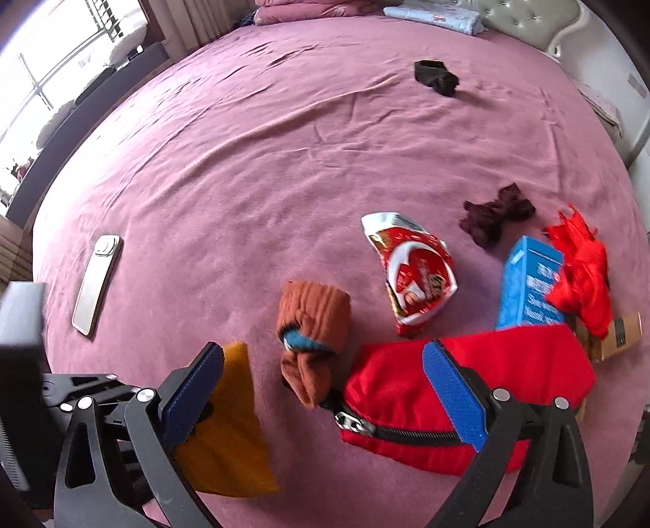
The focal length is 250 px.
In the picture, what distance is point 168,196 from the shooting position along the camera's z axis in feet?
0.921

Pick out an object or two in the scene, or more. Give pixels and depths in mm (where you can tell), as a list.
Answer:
- red-and-white snack wrapper (414, 272): 173 mm
- red zip pouch (528, 366): 110 mm
- blue box (524, 284): 139 mm
- phone (96, 284)
- wide bed (252, 134): 301 mm
- rolled brown sock (313, 321): 157 mm

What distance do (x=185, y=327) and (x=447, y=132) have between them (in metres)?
0.385

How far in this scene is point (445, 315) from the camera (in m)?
0.181

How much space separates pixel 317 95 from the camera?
331 millimetres

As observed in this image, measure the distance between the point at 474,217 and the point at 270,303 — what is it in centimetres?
19.1

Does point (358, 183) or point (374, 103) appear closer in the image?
point (358, 183)

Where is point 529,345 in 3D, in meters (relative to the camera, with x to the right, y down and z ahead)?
(0.134, 0.047, 0.116)

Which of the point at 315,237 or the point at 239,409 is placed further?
the point at 315,237

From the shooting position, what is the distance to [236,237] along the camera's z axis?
23.6cm

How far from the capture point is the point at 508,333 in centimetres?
12.7

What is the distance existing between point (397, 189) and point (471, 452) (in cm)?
23.6

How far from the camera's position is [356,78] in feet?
1.140

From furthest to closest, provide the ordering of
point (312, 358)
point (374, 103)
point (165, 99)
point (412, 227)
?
point (165, 99)
point (374, 103)
point (412, 227)
point (312, 358)

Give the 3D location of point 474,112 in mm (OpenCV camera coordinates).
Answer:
(237, -252, 278)

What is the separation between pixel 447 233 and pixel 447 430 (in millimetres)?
167

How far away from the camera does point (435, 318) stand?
0.181 metres

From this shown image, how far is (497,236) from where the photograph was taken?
0.191 meters
